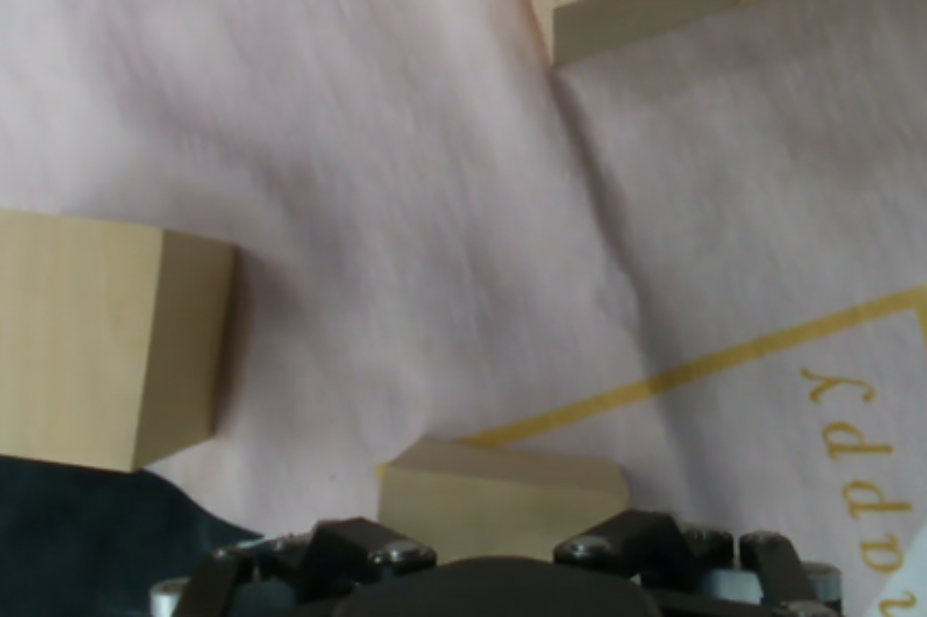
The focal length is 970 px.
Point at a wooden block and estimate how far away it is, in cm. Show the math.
Location: (78, 306)
Opposite edges: (54, 461), (86, 221)
Span in the image = √((86 - 54)² + (461 - 221)²) = 242 px
Physical span ≈ 5.9 cm
Distance = focal length · physical span / span in the image = 970 · 5.9 / 242 = 23.6 cm
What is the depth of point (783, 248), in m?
0.29
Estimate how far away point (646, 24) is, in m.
0.28
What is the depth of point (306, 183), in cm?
29.7
